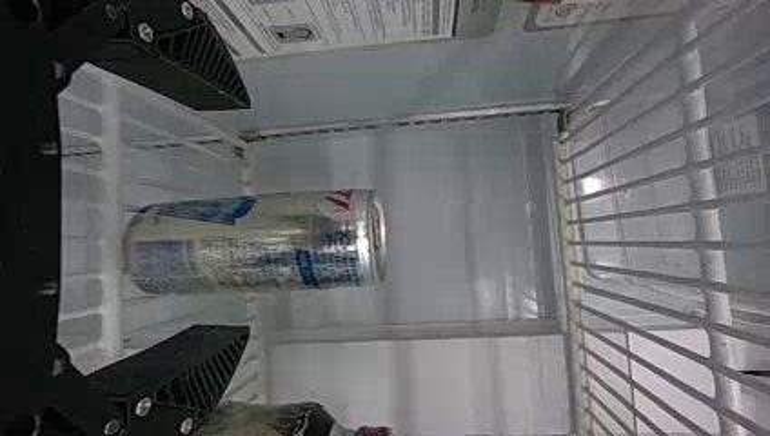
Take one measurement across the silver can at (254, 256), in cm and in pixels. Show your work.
Actual span ~ 4.9 cm
Endpoints: (251, 197), (257, 291)
Span in the image = sqrt((257 - 251)**2 + (291 - 197)**2) = 94 px
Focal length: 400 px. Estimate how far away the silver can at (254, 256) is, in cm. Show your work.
Depth = focal length * actual span / span in the image = 400 * 4.9 / 94 = 20.9 cm
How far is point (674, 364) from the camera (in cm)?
31.7
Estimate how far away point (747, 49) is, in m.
0.142
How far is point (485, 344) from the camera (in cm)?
33.8
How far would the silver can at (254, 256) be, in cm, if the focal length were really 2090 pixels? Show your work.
Depth = focal length * actual span / span in the image = 2090 * 4.9 / 94 = 108.9 cm
